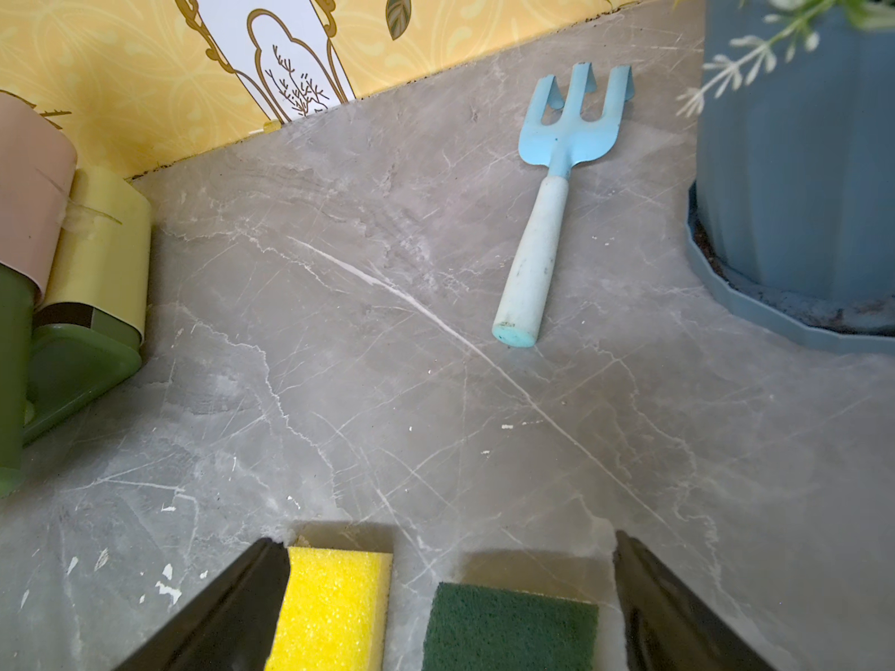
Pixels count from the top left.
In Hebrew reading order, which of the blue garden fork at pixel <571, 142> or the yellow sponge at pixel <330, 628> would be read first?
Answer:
the blue garden fork
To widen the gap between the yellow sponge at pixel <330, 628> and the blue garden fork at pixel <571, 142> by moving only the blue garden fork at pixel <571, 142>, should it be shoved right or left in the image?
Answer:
right
